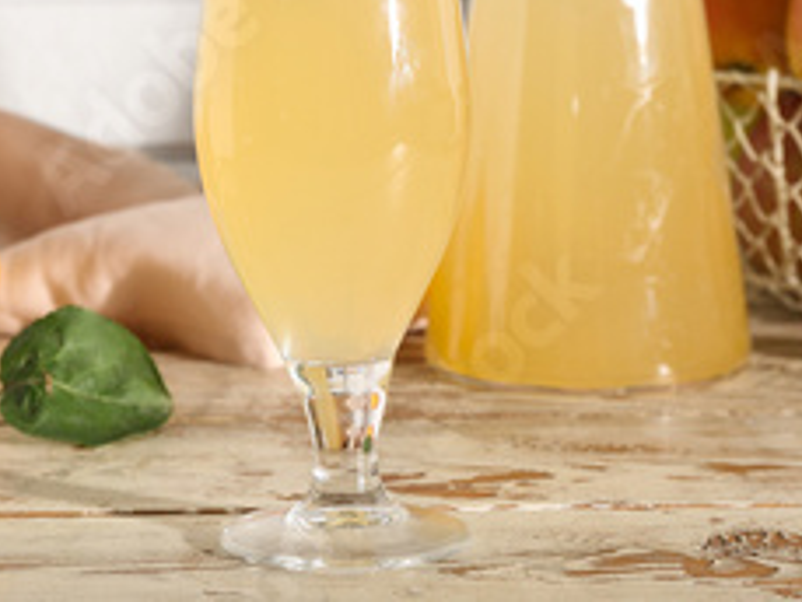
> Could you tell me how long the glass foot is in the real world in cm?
6.8 centimetres.
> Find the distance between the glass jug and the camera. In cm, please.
94.5 centimetres.
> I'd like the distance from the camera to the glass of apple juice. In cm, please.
80.0 centimetres.
